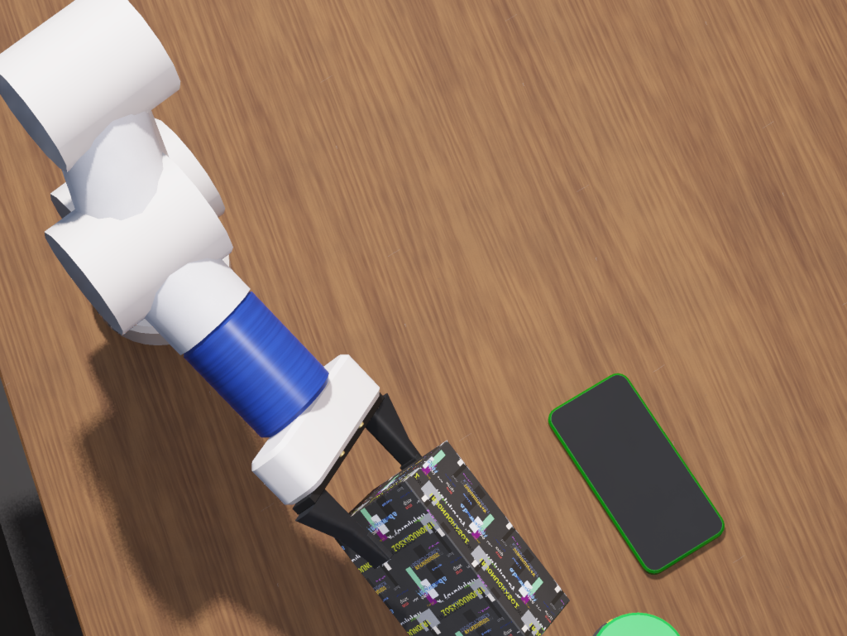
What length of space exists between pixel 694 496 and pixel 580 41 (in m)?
0.375

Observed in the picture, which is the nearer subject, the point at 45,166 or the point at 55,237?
the point at 55,237

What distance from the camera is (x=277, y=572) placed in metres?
1.622

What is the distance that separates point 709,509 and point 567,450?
0.111 m

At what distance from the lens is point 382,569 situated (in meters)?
1.475

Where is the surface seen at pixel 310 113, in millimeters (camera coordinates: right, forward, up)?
(-87, 1740, 158)

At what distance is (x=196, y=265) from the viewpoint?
1.418m

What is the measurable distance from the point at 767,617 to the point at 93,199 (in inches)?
22.72

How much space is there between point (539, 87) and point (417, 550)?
45.0 centimetres

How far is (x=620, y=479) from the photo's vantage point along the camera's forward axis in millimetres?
1638

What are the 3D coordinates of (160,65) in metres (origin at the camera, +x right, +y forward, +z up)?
(-0.161, 1.379, 0.155)

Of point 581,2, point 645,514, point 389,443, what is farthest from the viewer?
point 581,2

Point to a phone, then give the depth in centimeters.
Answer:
(636, 474), 163.9 centimeters

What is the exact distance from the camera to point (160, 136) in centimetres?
148.3

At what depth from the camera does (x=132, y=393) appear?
1665 mm

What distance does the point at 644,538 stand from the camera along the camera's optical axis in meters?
1.624

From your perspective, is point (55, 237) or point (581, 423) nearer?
point (55, 237)

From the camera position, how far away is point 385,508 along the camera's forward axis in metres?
1.454
